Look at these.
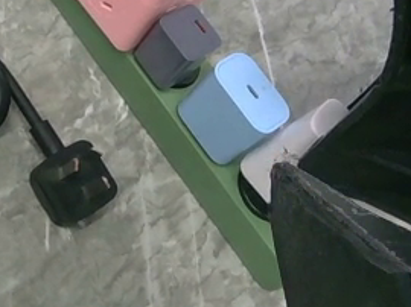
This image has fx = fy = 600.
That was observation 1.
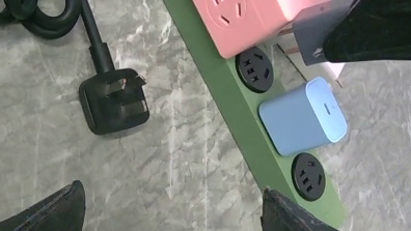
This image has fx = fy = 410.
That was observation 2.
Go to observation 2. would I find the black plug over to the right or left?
left
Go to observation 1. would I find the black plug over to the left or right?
left
